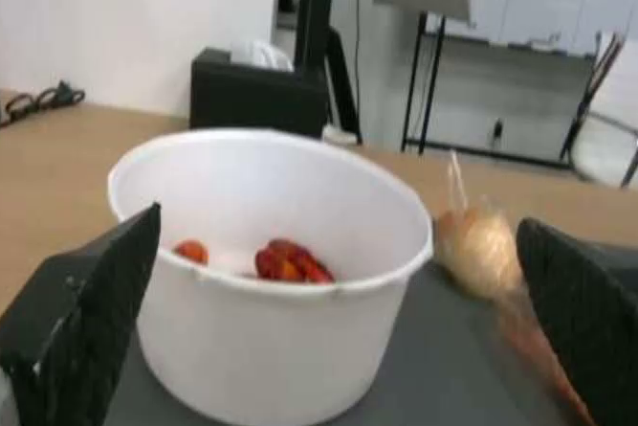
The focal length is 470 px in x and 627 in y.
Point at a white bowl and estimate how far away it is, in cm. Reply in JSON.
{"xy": [268, 355], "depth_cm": 26.0}
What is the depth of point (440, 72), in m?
3.018
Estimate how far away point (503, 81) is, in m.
3.072
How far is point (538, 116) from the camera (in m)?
3.156
